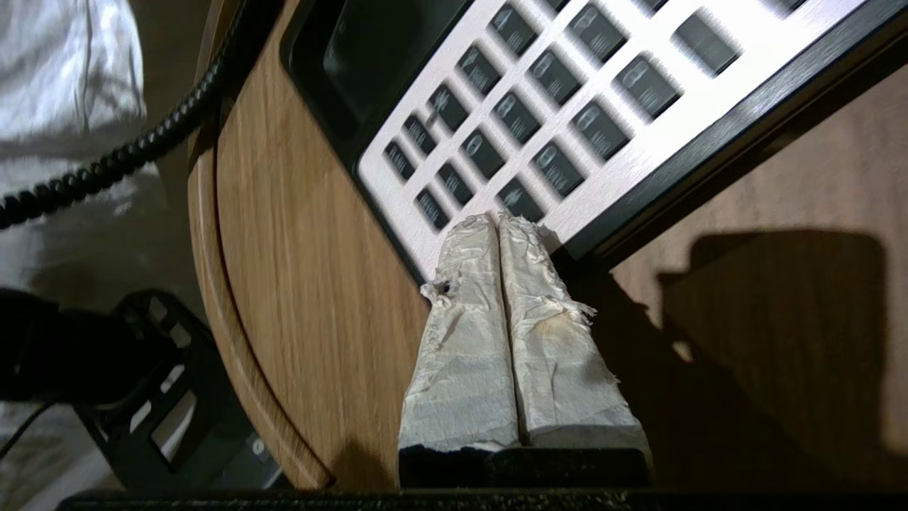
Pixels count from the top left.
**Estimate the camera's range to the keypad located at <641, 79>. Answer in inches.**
Maybe 4.4 in.

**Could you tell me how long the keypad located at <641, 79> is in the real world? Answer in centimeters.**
About 1.5 cm.

